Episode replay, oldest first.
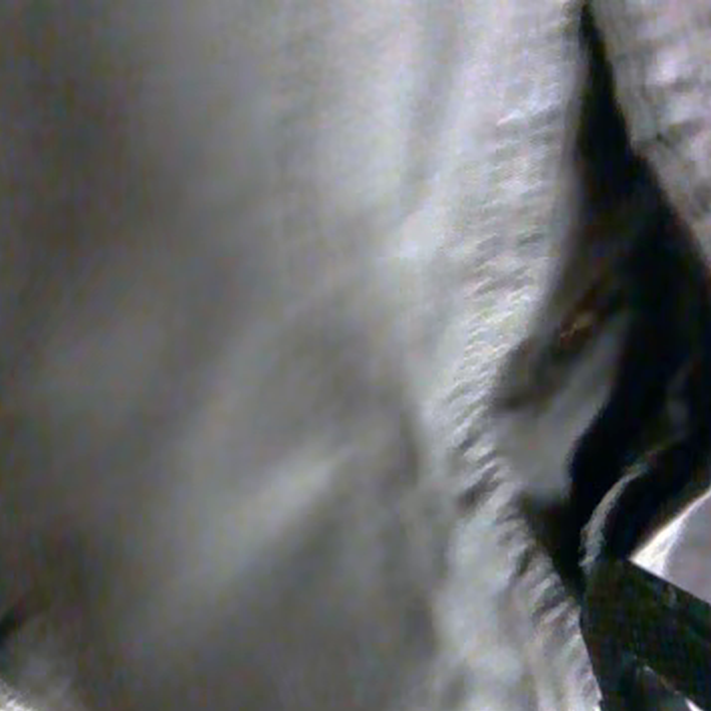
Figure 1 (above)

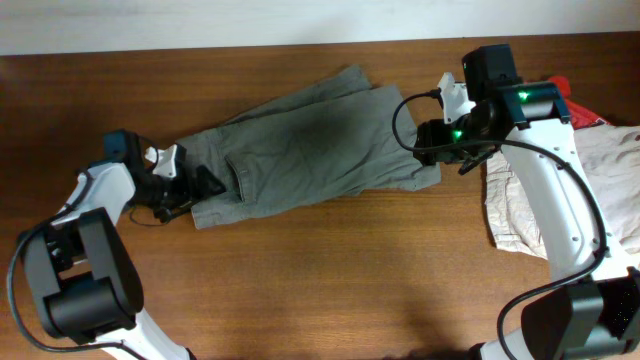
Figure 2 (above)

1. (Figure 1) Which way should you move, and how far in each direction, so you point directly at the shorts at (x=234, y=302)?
0.005 m left and 0.037 m up
